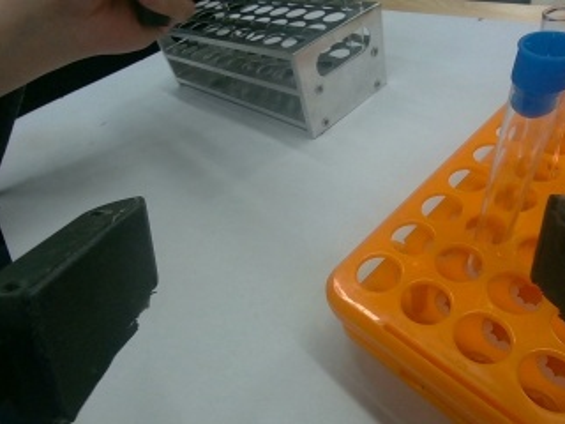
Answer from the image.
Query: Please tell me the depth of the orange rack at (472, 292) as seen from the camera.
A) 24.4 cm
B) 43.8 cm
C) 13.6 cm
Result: C
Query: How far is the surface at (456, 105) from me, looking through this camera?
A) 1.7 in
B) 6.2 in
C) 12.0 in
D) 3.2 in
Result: C
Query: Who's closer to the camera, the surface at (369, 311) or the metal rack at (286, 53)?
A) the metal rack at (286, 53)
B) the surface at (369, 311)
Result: B
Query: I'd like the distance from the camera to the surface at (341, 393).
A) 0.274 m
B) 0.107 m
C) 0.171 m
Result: C
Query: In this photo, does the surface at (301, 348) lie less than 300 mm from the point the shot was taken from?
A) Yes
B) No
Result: A
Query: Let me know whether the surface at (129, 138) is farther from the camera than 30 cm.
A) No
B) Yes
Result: B
